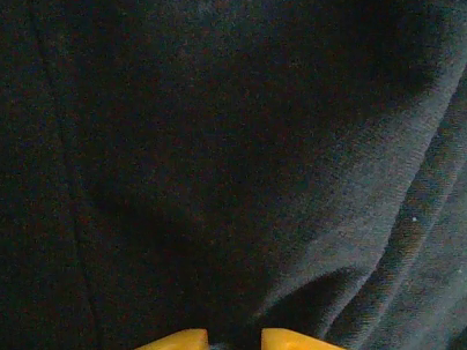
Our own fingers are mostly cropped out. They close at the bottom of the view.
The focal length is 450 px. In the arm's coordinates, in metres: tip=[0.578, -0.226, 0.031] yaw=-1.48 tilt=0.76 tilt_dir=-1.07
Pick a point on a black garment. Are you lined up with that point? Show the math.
Black garment: pixel (141, 125)
Spot straight below the gripper: (234, 348)
Gap right in the image ≈ -0.016 m
Gap up in the image ≈ 0.047 m
Image right, in the arm's axes = (cos(yaw), sin(yaw)) = (cos(-1.48), sin(-1.48)) = (0.091, -0.996)
Image up, in the arm's axes = (-sin(yaw), cos(yaw)) = (0.996, 0.091)
Move = gap right * image right + gap up * image up = -0.016 * (0.091, -0.996) + 0.047 * (0.996, 0.091) = (0.045, 0.020) m
Goal = tip + move = (0.578, -0.226) + (0.045, 0.020) = (0.623, -0.206) m
Length of the move = sqrt(0.045^2 + 0.020^2) = 0.049 m
Lined up (within 0.02 m)? 0.049 >= 0.02, so no
